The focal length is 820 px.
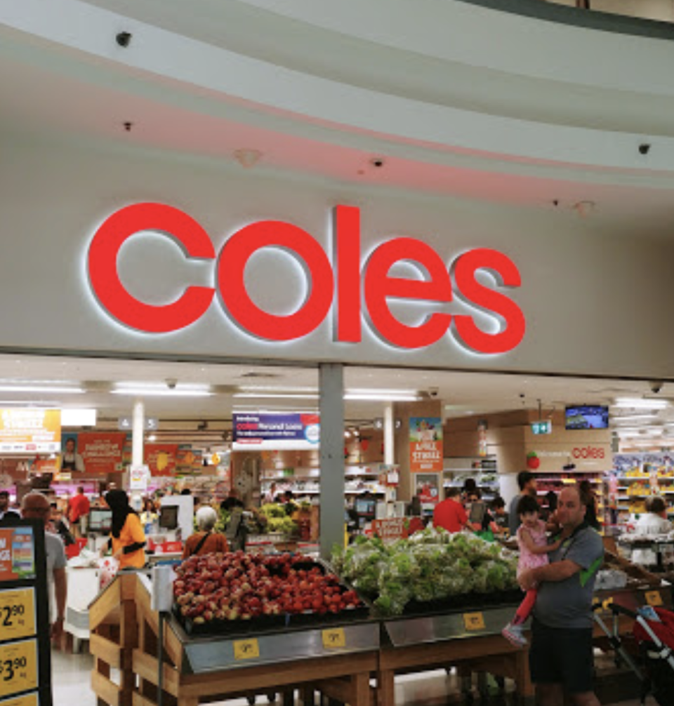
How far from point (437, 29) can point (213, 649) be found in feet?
16.7

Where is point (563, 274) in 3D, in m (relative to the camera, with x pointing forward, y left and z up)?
(8.45, -2.32, 0.81)

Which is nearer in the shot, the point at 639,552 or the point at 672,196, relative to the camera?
the point at 672,196

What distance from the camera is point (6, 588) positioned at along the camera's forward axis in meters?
4.55

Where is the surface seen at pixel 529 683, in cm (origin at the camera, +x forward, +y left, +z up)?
(582, -136, -233)

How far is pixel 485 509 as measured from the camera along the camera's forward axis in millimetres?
12156

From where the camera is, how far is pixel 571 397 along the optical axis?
1480cm

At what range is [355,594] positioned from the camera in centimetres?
556

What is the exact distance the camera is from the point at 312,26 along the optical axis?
20.7 ft

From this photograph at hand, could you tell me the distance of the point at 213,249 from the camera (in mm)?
6734

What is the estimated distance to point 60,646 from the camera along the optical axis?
27.2 ft

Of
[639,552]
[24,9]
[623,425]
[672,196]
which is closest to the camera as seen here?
[24,9]

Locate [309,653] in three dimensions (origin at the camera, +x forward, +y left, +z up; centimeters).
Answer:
(509, 17, -185)

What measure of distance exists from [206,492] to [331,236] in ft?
62.2

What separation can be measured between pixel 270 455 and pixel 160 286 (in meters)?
18.4

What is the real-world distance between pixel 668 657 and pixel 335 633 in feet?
6.69

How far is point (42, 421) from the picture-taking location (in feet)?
44.1

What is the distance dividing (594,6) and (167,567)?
23.0ft

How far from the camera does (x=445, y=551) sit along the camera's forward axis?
6098 mm

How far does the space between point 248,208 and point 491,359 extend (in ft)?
9.00

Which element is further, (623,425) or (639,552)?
(623,425)

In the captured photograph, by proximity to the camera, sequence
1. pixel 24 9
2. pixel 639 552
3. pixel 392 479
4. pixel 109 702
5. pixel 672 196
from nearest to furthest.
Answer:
pixel 24 9, pixel 109 702, pixel 672 196, pixel 639 552, pixel 392 479

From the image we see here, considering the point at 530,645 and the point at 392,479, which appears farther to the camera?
the point at 392,479
